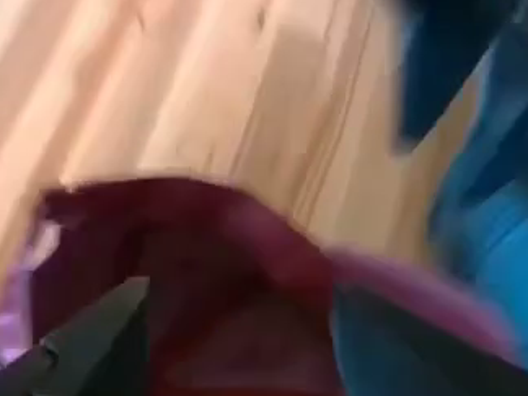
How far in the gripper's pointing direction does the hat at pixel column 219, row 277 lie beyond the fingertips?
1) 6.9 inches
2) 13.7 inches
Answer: 1
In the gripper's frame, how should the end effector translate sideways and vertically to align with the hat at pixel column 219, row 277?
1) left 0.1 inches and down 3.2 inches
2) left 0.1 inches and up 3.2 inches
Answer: 1
